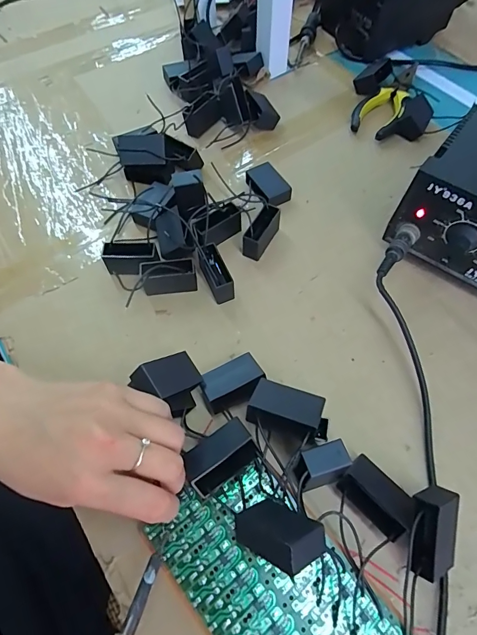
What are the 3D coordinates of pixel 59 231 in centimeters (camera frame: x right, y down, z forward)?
(-18.4, -8.9, 39.4)

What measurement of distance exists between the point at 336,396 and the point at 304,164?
0.903ft

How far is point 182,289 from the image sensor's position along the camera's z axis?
0.36m

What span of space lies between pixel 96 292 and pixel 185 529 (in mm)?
221

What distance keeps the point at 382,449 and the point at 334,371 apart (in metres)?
0.07

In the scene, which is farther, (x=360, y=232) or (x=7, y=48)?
(x=7, y=48)

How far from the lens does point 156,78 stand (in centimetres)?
50.9

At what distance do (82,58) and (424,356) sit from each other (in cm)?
58.3

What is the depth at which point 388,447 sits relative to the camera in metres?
0.29

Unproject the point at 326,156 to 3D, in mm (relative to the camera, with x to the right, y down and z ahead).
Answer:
(103, -189, 448)

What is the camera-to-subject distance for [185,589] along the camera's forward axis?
24.0 cm

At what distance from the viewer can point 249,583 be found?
0.24 m

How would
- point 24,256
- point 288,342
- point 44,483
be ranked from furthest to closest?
point 24,256 → point 288,342 → point 44,483

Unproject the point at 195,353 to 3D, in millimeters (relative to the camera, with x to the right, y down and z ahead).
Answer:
(-37, 31, 331)

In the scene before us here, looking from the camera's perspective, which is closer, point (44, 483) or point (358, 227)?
point (44, 483)

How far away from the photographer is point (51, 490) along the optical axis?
8.20 inches

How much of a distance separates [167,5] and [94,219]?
442 mm

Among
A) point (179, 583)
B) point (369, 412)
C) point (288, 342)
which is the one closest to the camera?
point (179, 583)

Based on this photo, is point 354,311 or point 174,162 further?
point 174,162

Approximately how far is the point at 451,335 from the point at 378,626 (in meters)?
0.23

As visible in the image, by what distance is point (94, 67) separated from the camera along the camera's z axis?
0.52 metres

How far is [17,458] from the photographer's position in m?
0.21

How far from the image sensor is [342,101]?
49.5cm
